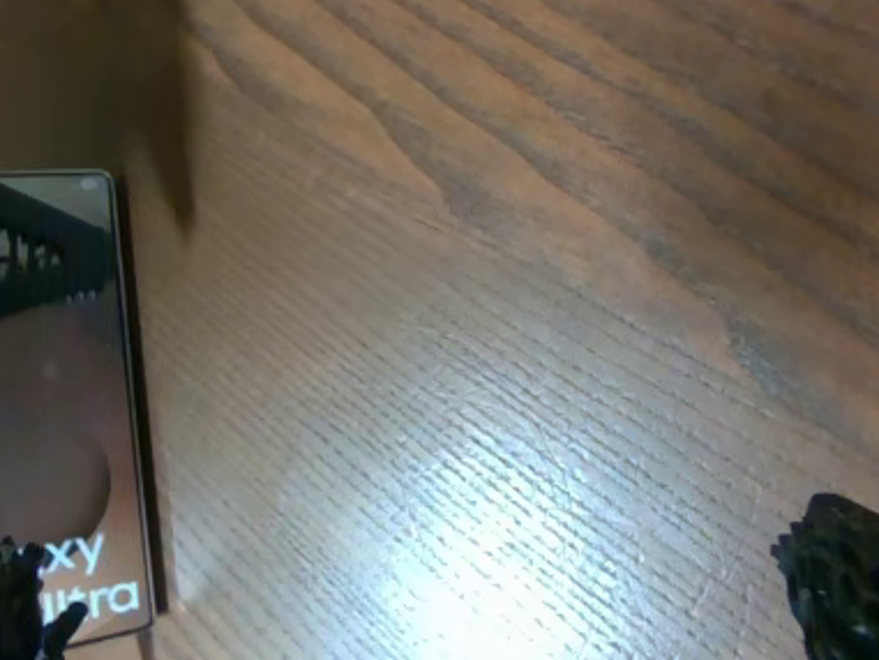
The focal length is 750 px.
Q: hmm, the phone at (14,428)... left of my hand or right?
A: Left, as far as I can tell.
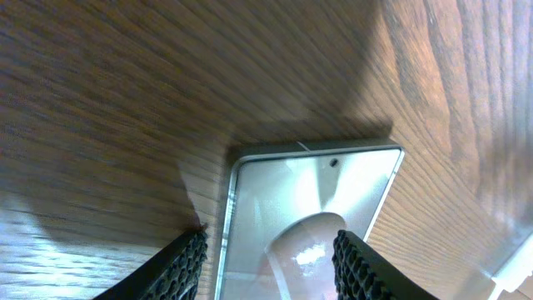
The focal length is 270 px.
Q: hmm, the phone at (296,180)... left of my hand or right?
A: Right, as far as I can tell.
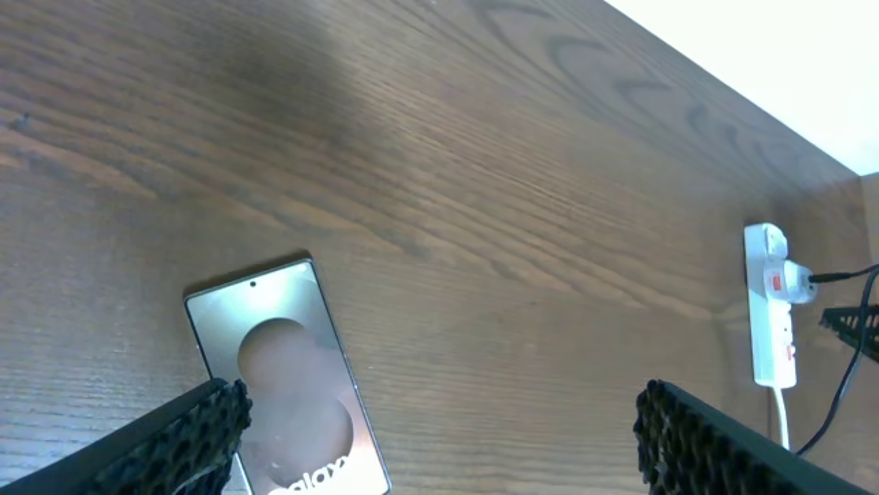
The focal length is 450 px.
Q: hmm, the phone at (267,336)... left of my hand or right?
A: Left, as far as I can tell.
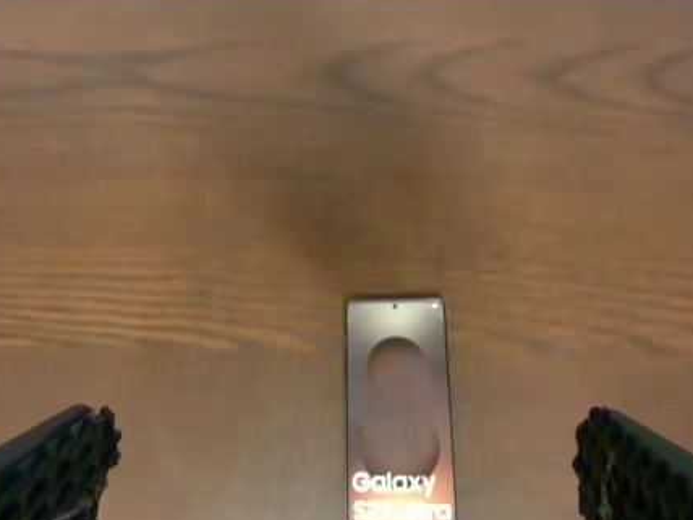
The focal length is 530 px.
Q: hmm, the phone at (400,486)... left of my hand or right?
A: Right, as far as I can tell.
